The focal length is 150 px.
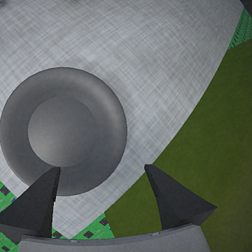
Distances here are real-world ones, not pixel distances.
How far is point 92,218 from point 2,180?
147 mm

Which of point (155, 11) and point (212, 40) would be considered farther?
point (212, 40)

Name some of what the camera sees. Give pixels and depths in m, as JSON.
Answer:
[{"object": "plate", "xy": [63, 130], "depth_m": 0.185}]

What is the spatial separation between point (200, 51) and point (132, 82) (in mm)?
194

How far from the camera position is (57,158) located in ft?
0.59

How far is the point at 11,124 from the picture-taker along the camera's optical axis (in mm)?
152

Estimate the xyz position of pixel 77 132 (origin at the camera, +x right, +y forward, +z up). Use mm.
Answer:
(-63, 191, -8)

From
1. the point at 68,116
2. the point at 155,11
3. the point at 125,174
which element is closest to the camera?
the point at 68,116

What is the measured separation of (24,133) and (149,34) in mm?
261

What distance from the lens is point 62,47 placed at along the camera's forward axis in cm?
18.9

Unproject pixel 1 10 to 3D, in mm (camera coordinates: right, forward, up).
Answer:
(-206, 148, 212)

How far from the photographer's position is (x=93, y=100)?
194 mm

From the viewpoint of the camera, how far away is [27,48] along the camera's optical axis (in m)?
0.17

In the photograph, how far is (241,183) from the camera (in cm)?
25.4

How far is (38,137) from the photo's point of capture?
0.567 feet

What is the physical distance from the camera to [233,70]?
0.61m

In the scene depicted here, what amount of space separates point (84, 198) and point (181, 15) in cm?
41.7
